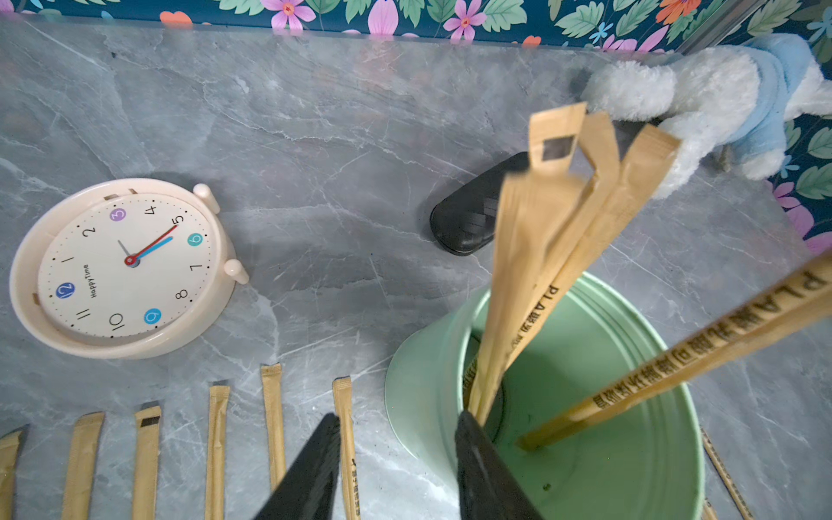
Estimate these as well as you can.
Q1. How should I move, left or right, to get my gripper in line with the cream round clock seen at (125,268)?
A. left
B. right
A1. A

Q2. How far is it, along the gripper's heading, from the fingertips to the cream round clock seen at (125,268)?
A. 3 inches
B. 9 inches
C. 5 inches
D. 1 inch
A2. C

